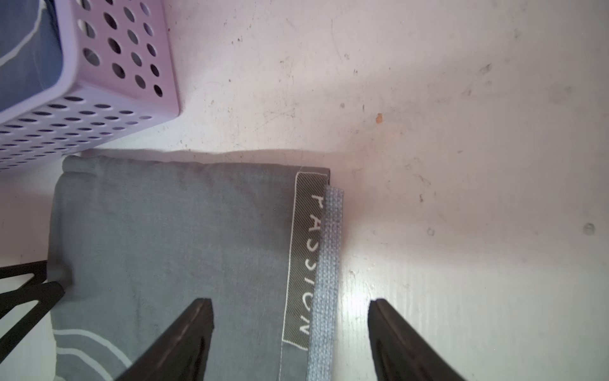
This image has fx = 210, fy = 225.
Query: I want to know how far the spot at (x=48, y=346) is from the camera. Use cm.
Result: 23.8 centimetres.
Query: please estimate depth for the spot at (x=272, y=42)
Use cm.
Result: 16.3 centimetres.
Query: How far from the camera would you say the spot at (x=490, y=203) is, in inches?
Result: 5.3 inches.
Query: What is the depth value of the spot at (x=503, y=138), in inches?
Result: 5.2 inches.
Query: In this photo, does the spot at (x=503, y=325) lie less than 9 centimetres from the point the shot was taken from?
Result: No.
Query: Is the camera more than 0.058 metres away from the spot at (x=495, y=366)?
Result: Yes.
